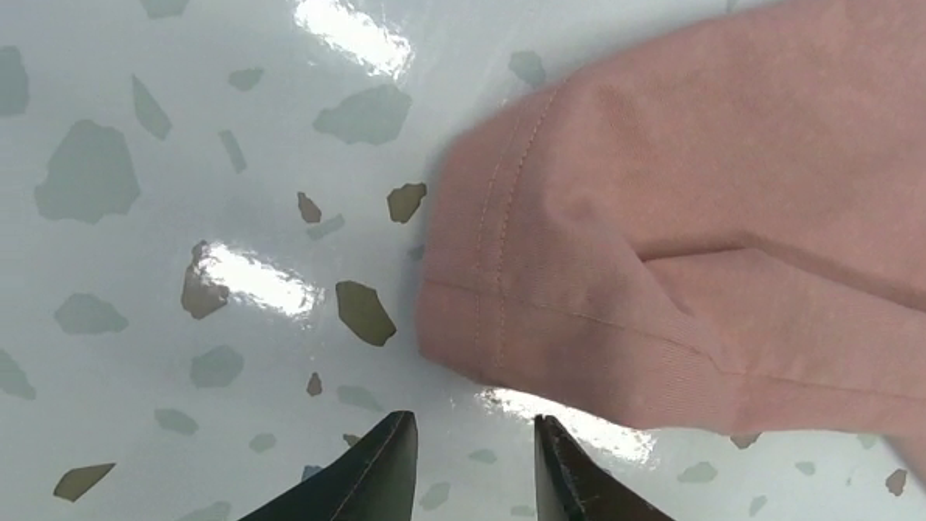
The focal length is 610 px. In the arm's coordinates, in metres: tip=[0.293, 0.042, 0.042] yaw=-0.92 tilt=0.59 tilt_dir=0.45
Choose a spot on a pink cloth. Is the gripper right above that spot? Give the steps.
Pink cloth: pixel (726, 232)
Spot straight below the gripper: (463, 378)
Gap right in the picture ≈ 0.079 m
Gap up in the picture ≈ 0.042 m
Picture right, in the arm's axes = (cos(yaw), sin(yaw)) = (cos(-0.92), sin(-0.92)) = (0.606, -0.796)
Picture up, in the arm's axes = (-sin(yaw), cos(yaw)) = (0.796, 0.606)
Move = gap right × picture right + gap up × picture up = 0.079 × (0.606, -0.796) + 0.042 × (0.796, 0.606) = (0.081, -0.037) m
Target = tip + move = (0.293, 0.042) + (0.081, -0.037) = (0.374, 0.005) m
Distance to move = √(0.081² + (-0.037)²) = 0.089 m
Lined up (within 0.02 m)? 0.089 ≥ 0.02, so no
